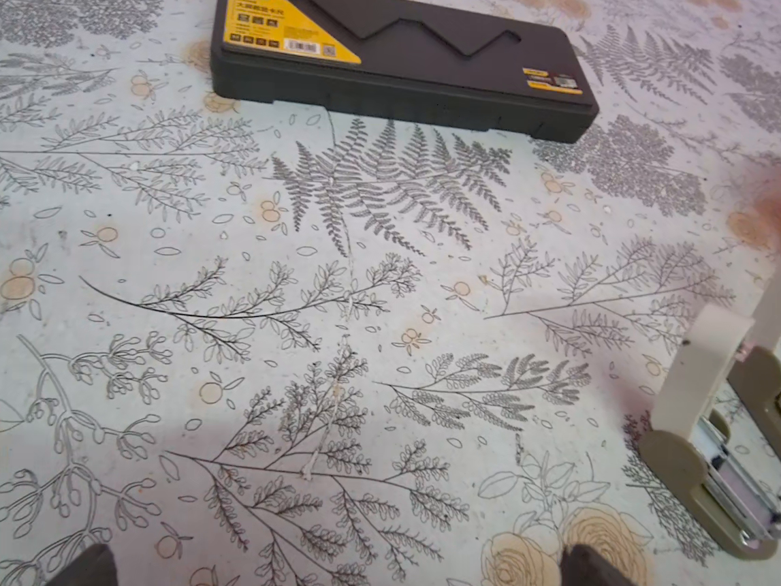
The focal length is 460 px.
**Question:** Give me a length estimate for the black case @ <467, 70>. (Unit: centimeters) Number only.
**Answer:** 24

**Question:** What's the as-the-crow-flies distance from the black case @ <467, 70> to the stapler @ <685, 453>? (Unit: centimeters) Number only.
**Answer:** 23

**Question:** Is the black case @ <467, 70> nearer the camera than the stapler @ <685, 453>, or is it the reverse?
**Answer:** stapler

